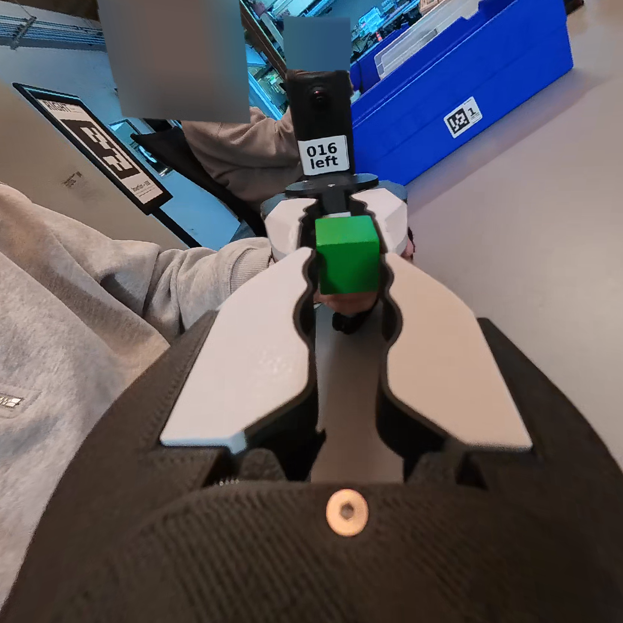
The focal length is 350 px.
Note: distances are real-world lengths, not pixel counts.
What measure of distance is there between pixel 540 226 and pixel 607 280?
2.92 inches

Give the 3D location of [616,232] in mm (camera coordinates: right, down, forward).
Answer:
(186, -49, 186)

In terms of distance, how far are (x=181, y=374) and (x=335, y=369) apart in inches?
8.42

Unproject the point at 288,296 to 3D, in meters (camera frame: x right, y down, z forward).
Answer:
(-0.006, -0.005, 0.103)

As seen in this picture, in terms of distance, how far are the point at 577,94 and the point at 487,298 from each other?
27.5 centimetres

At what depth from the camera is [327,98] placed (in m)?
0.233

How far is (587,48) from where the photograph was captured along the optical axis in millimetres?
348

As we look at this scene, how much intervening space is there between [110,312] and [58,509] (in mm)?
349

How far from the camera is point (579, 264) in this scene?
0.625 ft

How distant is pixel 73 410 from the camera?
0.271m

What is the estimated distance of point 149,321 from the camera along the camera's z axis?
0.428 meters

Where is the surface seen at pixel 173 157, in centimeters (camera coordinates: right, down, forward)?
(-41.0, -47.4, 104.9)

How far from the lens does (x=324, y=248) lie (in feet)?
0.437

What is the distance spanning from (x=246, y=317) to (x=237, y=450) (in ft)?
0.121

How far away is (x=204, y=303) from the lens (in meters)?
0.401

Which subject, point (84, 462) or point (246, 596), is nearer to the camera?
point (246, 596)

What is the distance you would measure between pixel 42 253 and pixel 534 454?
40.9 cm

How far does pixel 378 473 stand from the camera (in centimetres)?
20.3

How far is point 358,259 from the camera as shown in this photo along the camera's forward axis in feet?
0.443
